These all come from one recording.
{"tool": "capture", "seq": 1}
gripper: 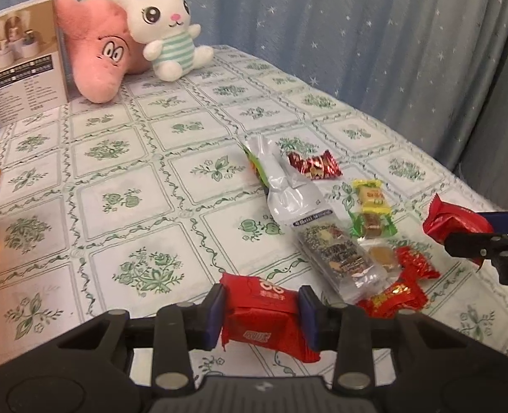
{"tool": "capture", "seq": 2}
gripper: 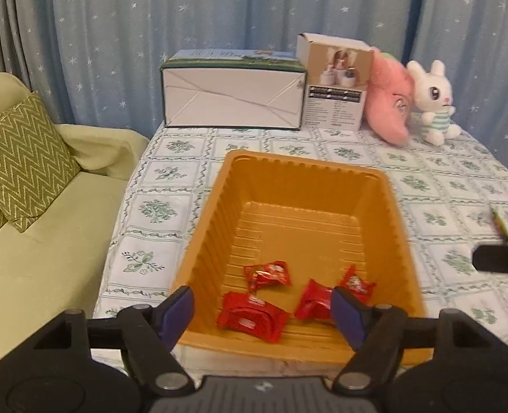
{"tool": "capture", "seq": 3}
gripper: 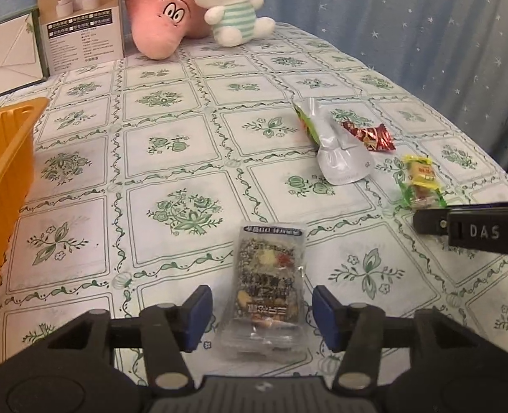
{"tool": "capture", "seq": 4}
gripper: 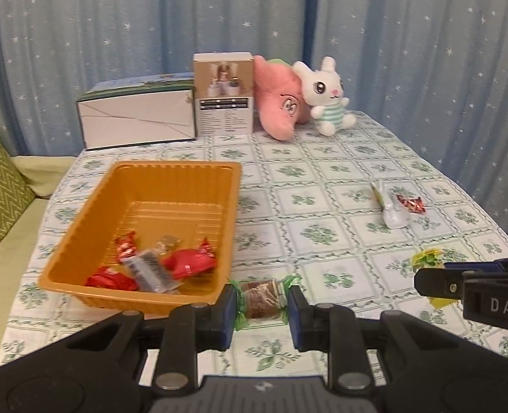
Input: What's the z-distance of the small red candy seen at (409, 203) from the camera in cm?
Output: 49.4
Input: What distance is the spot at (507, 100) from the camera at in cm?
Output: 84.2
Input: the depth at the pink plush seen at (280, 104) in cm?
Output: 70.0
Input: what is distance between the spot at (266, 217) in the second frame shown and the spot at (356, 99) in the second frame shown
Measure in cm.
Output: 35.4
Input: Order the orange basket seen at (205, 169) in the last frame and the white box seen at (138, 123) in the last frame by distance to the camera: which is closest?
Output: orange basket
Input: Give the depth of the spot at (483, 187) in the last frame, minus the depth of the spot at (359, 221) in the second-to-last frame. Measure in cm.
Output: 84.4
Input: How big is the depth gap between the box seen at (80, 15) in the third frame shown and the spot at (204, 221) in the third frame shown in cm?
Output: 14.5
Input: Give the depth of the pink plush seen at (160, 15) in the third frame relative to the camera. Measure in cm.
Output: 40.7
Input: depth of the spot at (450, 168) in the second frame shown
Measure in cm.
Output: 53.7
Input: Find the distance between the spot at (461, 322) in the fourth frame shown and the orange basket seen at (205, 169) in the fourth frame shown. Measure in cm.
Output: 42.7
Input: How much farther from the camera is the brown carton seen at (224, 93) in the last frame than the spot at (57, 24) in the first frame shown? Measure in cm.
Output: 32.6
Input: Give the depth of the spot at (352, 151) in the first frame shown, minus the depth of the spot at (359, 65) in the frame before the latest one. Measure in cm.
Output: -8.9
